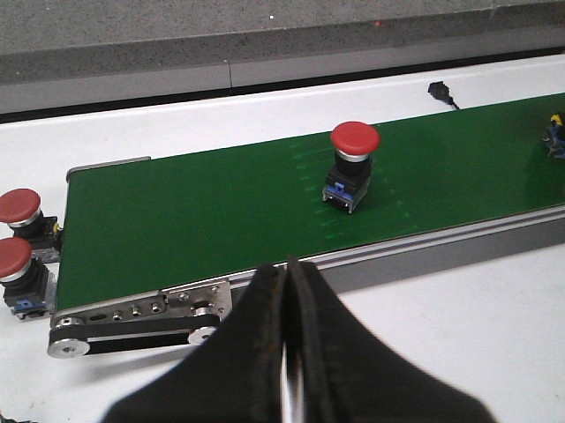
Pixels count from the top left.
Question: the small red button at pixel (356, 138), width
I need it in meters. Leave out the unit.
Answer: 0.039

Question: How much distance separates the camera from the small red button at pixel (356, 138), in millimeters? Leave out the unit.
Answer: 346

